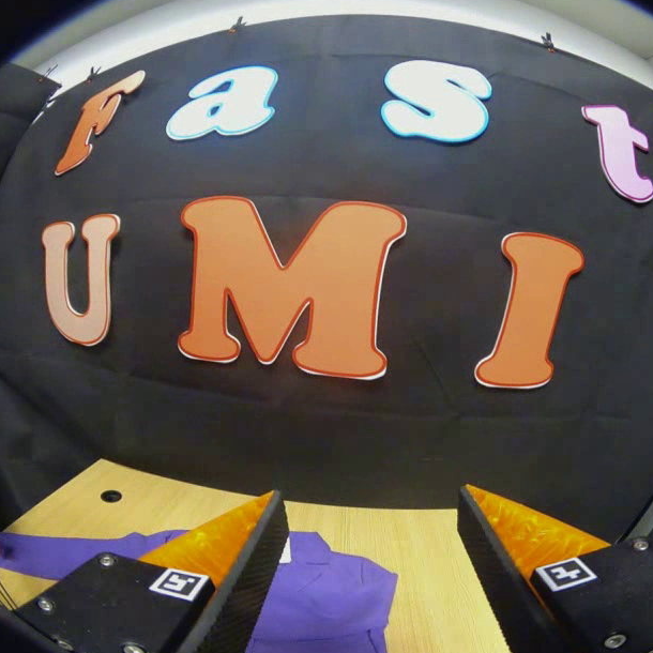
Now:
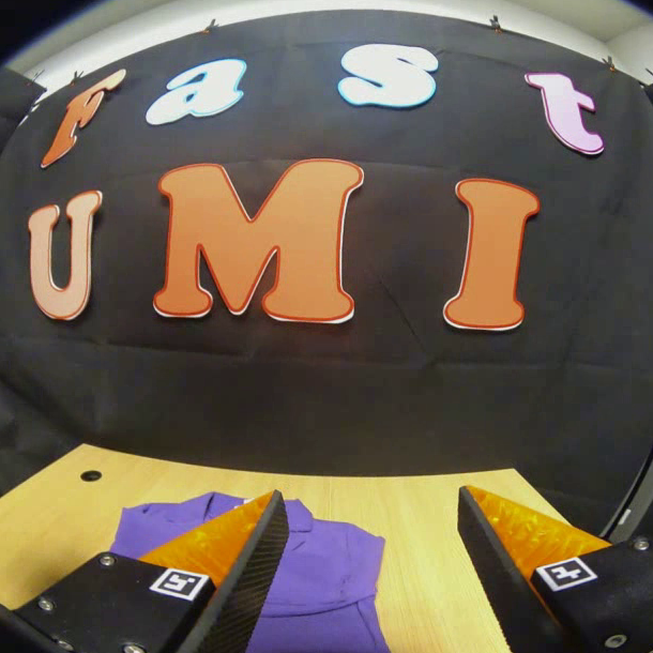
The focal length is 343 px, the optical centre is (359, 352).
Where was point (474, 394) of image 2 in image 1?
[493, 444]
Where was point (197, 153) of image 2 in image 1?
[223, 179]
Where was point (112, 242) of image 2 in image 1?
[132, 271]
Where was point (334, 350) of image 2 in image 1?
[362, 403]
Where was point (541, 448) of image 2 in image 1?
[550, 490]
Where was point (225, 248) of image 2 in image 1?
[254, 295]
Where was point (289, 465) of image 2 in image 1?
[308, 499]
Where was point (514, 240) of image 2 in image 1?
[554, 300]
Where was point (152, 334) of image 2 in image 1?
[176, 371]
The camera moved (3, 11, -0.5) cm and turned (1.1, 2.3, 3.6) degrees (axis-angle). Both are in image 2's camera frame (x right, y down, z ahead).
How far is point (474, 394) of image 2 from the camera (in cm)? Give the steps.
In image 1: (493, 444)
Lens distortion: too large to triangulate
Depth ≈ 63.1 cm
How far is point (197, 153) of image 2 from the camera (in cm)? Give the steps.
In image 1: (223, 179)
Lens distortion: too large to triangulate
Depth ≈ 44.9 cm
